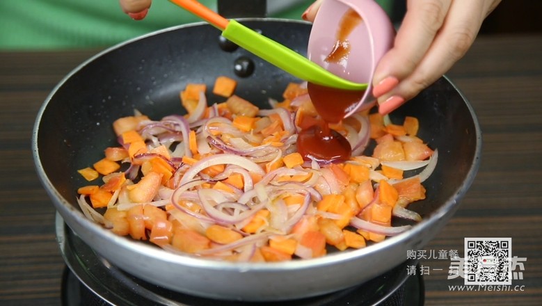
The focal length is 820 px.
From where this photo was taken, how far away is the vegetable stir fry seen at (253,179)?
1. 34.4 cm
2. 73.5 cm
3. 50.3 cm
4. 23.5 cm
3. 50.3 cm
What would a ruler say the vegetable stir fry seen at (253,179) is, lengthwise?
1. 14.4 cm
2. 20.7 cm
2. 20.7 cm
